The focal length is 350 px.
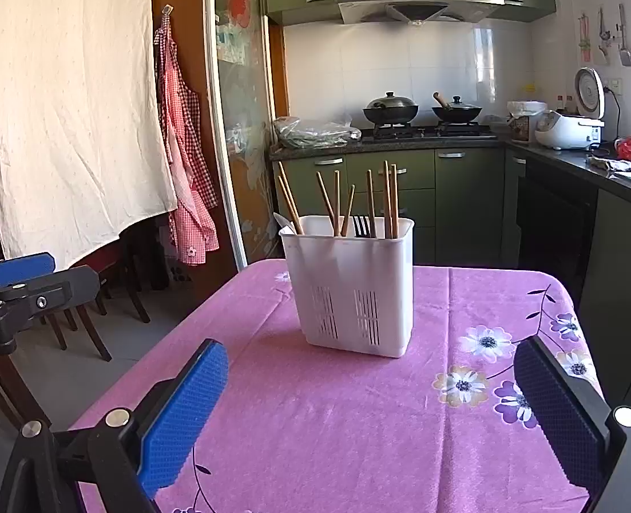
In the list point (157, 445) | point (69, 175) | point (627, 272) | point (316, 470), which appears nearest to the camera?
point (157, 445)

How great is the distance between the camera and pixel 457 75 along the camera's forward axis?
1981 mm

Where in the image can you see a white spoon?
[282,221]

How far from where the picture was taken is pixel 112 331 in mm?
1878

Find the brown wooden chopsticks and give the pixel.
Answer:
(334, 207)

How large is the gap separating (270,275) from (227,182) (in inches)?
31.27

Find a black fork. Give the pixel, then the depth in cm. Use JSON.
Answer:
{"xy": [365, 227], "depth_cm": 40.5}

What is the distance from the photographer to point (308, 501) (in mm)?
250

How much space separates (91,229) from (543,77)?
258.7 cm

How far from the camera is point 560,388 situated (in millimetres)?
70

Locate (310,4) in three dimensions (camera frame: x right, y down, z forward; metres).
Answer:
(-0.079, -1.400, 1.615)

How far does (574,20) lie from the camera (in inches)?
50.04

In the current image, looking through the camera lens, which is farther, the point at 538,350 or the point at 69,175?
the point at 69,175

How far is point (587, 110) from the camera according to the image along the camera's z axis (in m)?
1.204

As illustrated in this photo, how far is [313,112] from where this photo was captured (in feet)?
7.304

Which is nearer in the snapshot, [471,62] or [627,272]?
[627,272]

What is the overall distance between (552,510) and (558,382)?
0.238 meters

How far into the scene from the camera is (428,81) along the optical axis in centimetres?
203.1

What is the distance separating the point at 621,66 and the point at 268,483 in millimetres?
2019

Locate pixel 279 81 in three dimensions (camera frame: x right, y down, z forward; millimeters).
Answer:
(-264, -1126, 2082)

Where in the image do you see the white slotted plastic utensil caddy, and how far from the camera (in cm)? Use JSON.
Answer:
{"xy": [350, 296], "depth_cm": 38.8}
